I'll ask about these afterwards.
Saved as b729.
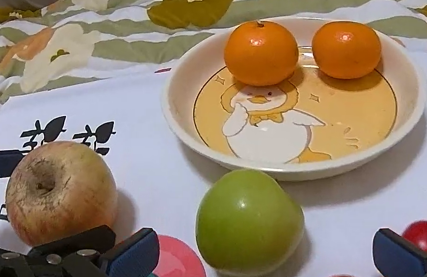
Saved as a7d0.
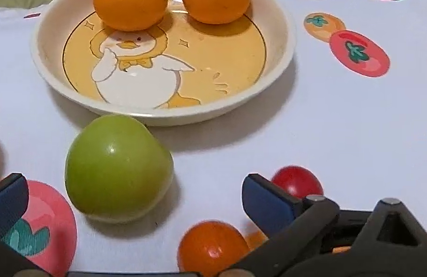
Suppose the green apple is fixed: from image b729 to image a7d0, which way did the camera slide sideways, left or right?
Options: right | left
right
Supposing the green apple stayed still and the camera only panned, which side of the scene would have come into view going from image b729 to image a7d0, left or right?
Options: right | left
right
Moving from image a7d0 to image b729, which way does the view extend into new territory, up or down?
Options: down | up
up
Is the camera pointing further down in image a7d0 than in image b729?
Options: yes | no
yes
